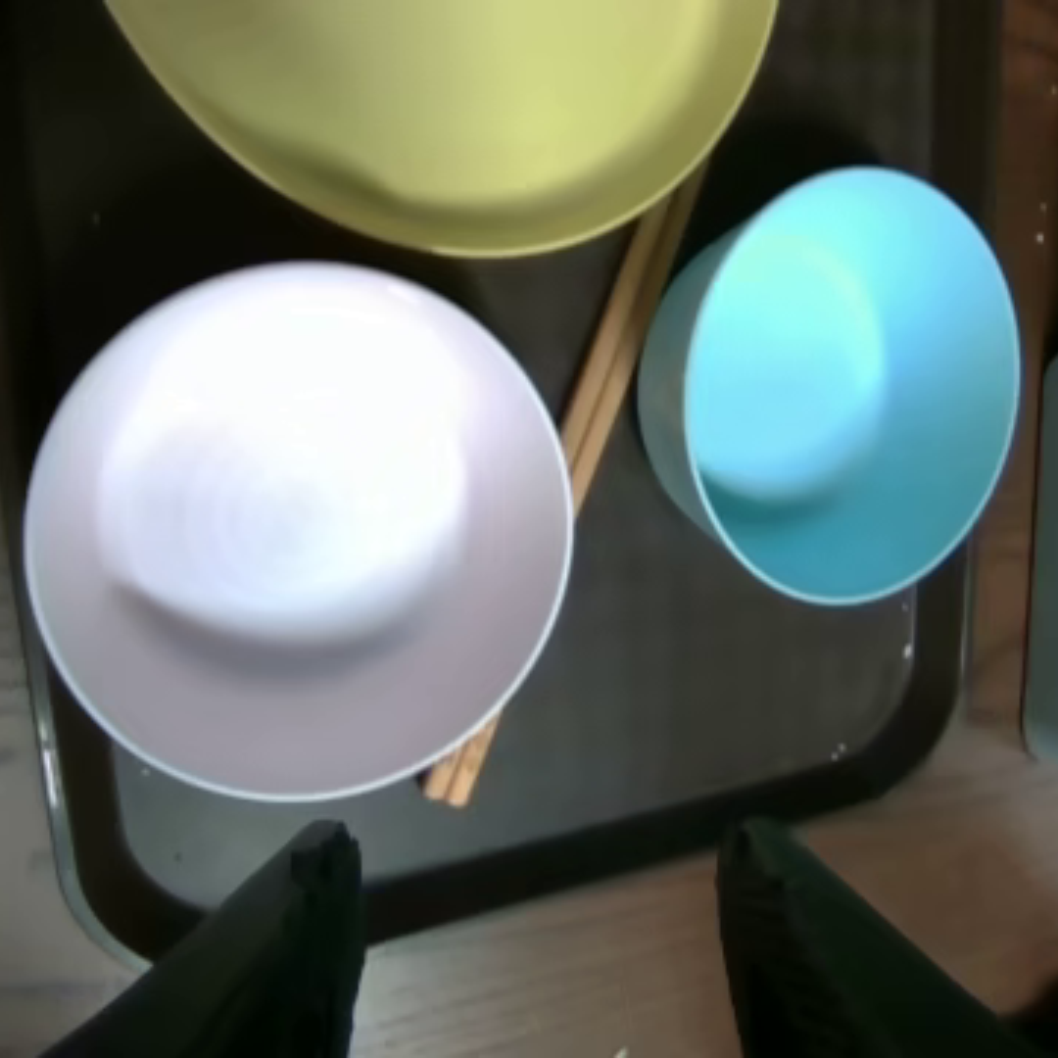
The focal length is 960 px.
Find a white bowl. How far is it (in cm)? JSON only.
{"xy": [301, 512], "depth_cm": 25.0}
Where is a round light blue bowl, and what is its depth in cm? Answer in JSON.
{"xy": [830, 383], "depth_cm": 31.4}
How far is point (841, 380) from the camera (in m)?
0.32
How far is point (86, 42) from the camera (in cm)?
21.6
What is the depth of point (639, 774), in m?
0.31
